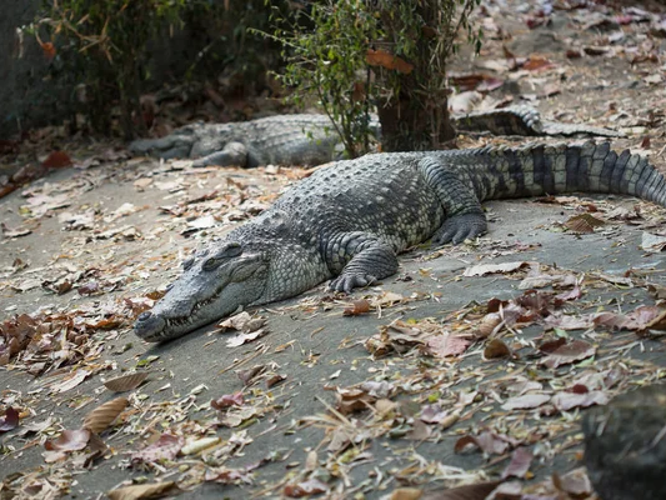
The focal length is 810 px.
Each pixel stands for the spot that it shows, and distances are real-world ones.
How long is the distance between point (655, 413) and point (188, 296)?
3311 mm

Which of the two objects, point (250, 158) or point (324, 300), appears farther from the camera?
point (250, 158)

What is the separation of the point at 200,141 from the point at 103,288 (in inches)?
182

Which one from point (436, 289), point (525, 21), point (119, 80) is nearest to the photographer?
point (436, 289)

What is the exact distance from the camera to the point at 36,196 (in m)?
9.24

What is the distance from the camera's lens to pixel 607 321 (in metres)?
3.70

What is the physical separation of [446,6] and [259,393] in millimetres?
4362

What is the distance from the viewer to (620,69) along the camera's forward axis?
1023 cm

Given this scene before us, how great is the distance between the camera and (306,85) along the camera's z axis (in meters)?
8.33

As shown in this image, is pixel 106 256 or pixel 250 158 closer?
pixel 106 256

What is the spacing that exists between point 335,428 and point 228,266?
6.97 feet

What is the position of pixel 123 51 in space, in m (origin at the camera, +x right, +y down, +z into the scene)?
(-2.65, -2.50, 10.27)

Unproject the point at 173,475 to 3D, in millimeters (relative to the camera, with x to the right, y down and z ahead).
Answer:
(-699, 986, 3545)

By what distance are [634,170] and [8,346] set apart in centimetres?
480

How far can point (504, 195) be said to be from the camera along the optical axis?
674cm

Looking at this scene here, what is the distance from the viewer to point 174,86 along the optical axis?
12581 mm

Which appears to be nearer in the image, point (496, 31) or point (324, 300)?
point (324, 300)

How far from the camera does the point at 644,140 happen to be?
23.7 feet

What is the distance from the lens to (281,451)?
345cm

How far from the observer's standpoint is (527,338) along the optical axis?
3.74 meters

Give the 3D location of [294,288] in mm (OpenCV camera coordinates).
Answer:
(-262, 258, 5479)

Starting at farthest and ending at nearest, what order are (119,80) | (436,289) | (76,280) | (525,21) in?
(525,21) > (119,80) > (76,280) > (436,289)

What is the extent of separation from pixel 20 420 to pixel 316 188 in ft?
8.49
